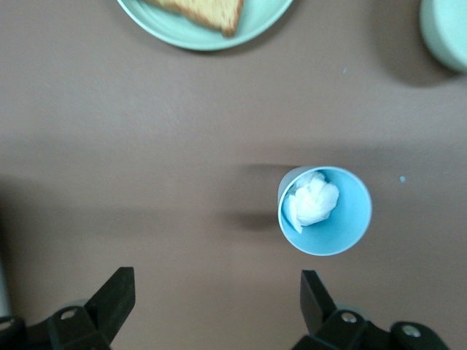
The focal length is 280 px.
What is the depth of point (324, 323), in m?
0.106
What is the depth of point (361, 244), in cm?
32.6
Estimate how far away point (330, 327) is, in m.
0.099
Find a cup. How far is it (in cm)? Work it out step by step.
Location: (331, 236)
Edge pixels: (278, 211), (371, 211)
Span in pixels = 371 − 278 = 93 px
Real span ≈ 8.4 cm
Depth = focal length × real span / span in pixels = 280 × 8.4 / 93 = 25.3 cm
